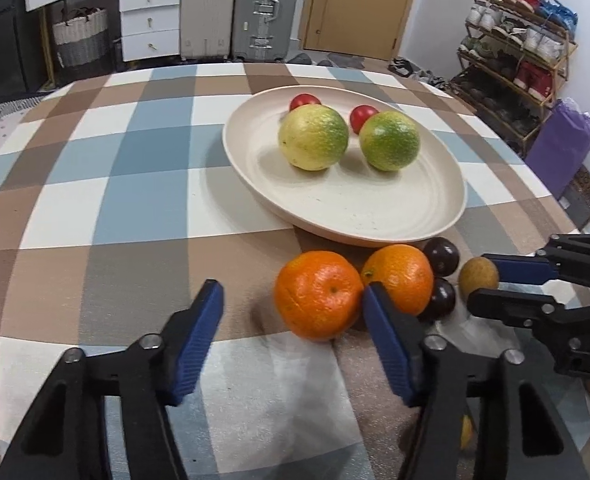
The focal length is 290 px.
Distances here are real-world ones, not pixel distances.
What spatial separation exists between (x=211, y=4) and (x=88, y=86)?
1417 mm

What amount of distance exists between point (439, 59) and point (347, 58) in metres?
0.834

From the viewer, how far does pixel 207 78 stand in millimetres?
330

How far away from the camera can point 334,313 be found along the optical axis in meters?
0.108

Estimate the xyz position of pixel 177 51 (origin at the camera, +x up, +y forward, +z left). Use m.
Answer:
(1.130, 1.352, 0.727)

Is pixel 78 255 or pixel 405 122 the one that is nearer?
pixel 78 255

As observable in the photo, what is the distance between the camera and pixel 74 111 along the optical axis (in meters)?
0.248

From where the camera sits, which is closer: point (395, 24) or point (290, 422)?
point (290, 422)

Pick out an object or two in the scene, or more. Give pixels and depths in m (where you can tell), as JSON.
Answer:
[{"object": "checked tablecloth", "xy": [69, 181], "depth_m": 0.175}, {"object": "purple bag", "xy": [561, 144]}, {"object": "cream plate", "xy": [347, 218], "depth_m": 0.184}, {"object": "shoe rack", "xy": [519, 55]}]

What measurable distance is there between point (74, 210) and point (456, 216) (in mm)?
271

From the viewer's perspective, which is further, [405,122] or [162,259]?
[405,122]

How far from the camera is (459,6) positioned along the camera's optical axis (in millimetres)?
1421

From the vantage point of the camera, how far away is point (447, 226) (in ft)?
0.551

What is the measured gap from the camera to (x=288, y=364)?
13.5cm

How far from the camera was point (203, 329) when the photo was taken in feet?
0.300

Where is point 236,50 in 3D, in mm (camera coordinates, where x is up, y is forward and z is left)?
(1136, 1425, 358)

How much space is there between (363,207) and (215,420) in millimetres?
160

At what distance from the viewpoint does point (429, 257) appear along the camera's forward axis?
0.159 meters
